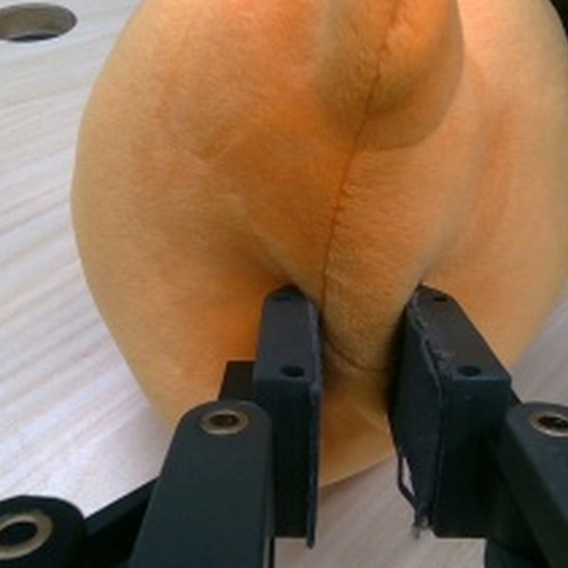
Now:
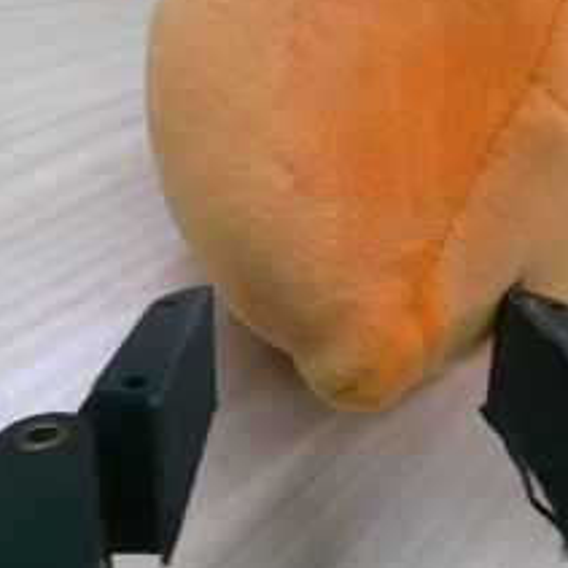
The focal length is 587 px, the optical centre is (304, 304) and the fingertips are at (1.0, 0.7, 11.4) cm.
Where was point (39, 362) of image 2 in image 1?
[55, 407]
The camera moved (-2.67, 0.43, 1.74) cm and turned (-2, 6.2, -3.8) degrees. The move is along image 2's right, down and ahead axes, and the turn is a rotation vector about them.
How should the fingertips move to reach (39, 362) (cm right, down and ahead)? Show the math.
In image 1: (55, 407)
Lens distortion: small
Without the rotation = (55, 407) rotated by (2, -6.2, 3.8) degrees = (-28, 371)
Disparity in x = -28 − 39 = -67 px
Pixels from centre = -28 − 304 = -332 px
Depth = (focal length × move right − pixels from centre × move ahead) / disparity = (587 × (-2.67) − (-332) × 1.74) / (-67) = (-1567.29 − (-577.68)) / (-67) = -989.61 / (-67) = 14.8 cm
Right of the camera = (x − centre x) × depth / focal length = (39 − 304) × 14.8 / 587 = -6.7 cm
Down from the camera = (y − centre y) × depth / focal length = (362 − 304) × 14.8 / 587 = 1.5 cm
Offset = (right, down, depth) − fingertips = (-6.7, 1.5, 14.8) − (1.0, 0.7, 11.4) = (-7.7, 0.8, 3.4) cm
Would the fingertips close on that exact spot? no
